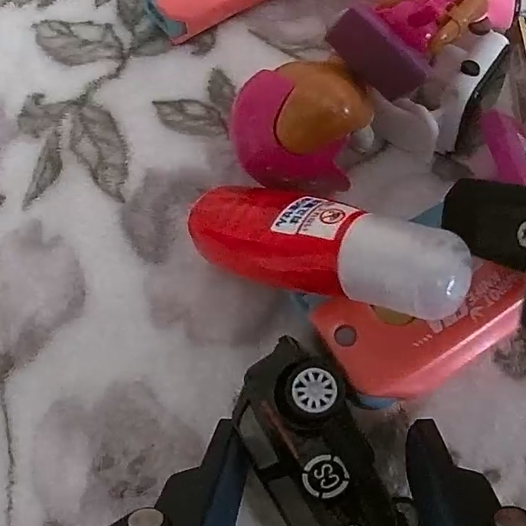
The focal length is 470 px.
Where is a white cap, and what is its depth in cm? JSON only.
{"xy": [407, 267], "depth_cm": 9.2}
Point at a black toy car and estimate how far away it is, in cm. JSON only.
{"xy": [309, 450], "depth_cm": 10.3}
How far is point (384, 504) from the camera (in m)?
0.099
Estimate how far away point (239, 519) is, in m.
0.123
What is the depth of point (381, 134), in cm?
14.5
